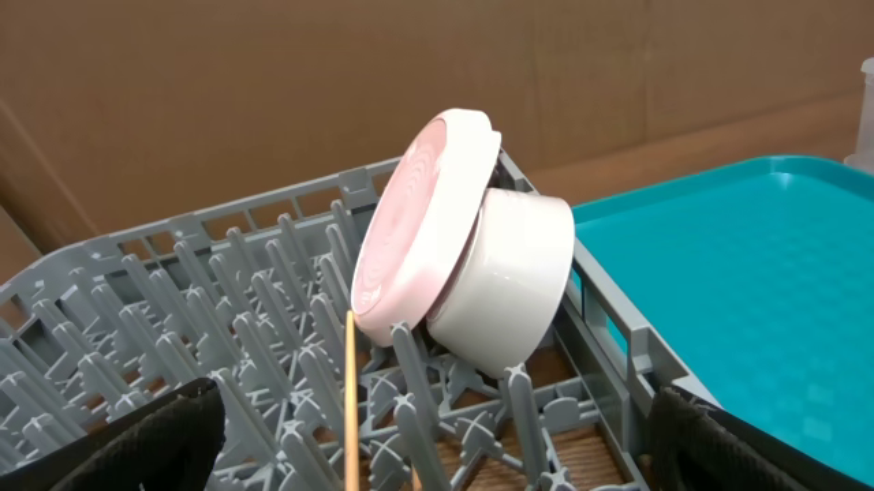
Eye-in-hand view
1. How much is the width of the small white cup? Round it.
Just about 2in.
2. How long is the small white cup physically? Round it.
around 4in
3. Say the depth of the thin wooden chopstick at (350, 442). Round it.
About 9in.
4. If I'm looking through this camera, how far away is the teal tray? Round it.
Its depth is about 15in.
